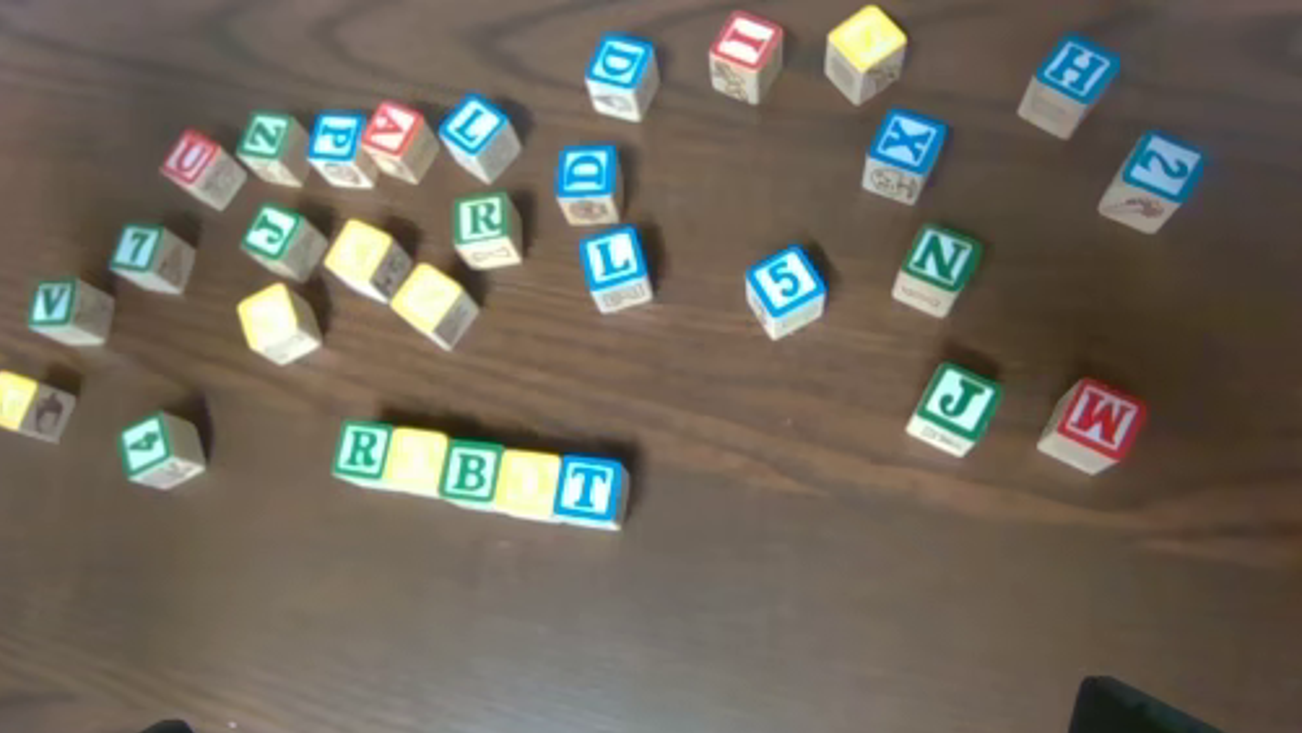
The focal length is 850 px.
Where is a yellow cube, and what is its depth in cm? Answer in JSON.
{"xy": [417, 456], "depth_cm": 43.0}
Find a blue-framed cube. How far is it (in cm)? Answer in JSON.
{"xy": [786, 284], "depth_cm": 41.4}
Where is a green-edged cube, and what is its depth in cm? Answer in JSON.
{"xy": [960, 401], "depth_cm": 38.7}
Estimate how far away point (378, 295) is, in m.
0.477
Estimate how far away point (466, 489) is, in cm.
42.1
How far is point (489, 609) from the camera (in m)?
0.437
